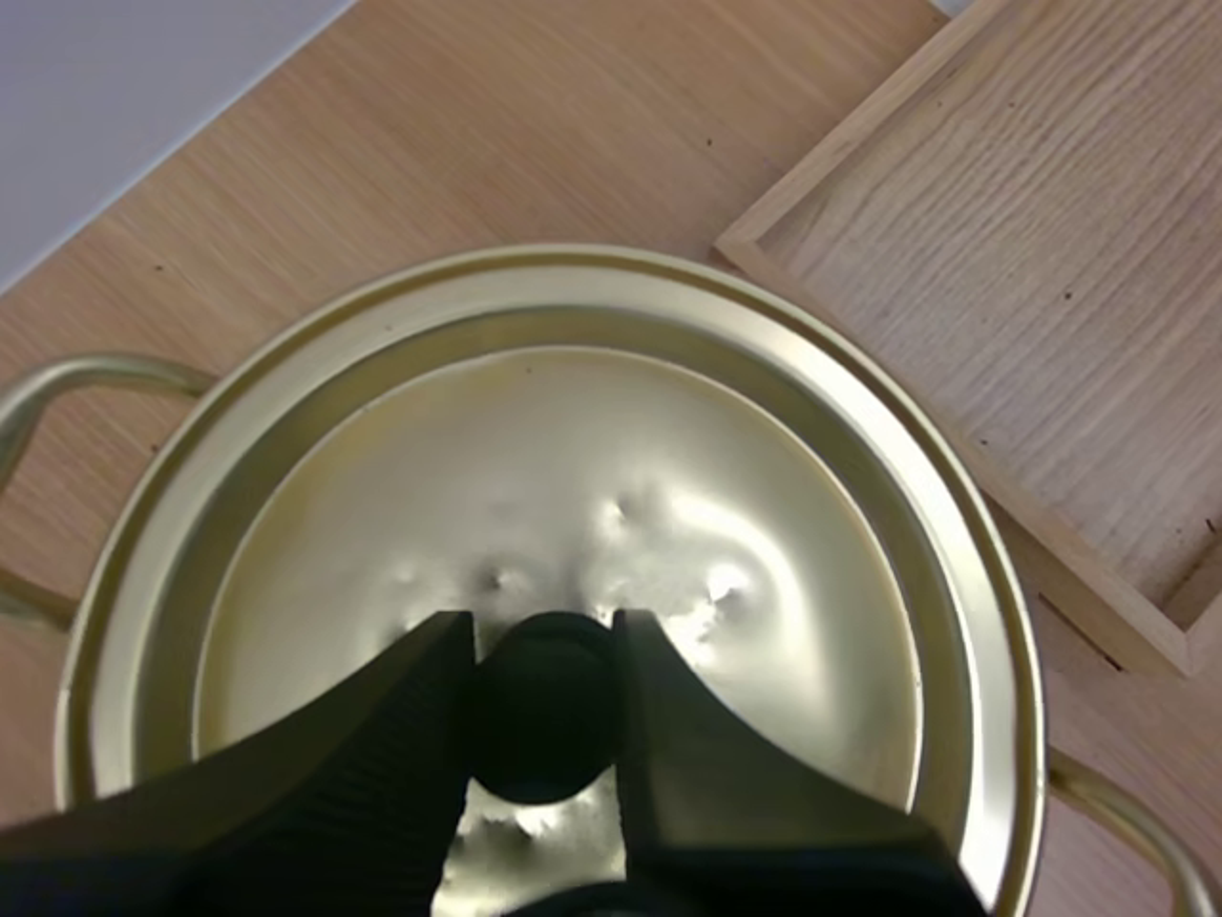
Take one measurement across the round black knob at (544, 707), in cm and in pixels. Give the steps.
Actual size: about 2.9 cm
Edges: (544, 614), (544, 803)
Size in pixels = 803 - 614 = 189 px
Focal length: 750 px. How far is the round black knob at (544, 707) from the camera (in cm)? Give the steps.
Depth = focal length * actual size / size in pixels = 750 * 2.9 / 189 = 11.5 cm
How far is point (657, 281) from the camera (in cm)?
14.2
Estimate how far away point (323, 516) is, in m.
0.141
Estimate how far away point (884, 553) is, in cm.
14.1
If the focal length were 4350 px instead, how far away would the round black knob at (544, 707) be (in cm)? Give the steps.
Depth = focal length * actual size / size in pixels = 4350 * 2.9 / 189 = 66.7 cm
